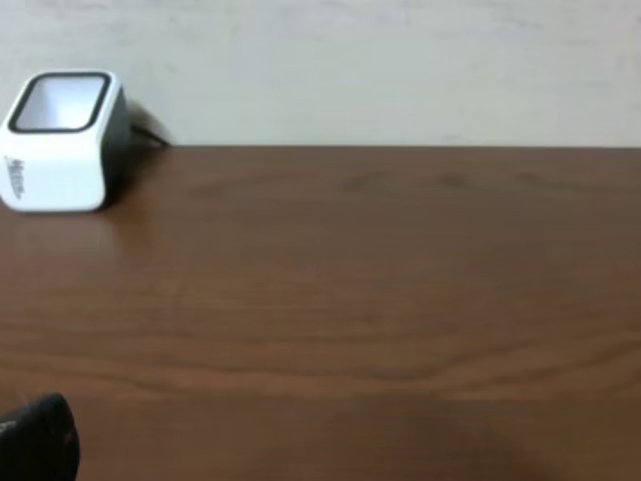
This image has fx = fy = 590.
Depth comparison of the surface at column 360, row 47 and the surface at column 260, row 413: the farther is the surface at column 360, row 47.
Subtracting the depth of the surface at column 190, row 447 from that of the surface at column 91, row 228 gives 18.5 cm.
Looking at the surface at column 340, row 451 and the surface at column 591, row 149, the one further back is the surface at column 591, row 149.
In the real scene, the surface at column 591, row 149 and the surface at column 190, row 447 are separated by 49.6 cm, point to point.
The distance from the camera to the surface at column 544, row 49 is 54.6 cm.
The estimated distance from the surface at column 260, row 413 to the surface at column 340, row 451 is 4.8 cm.
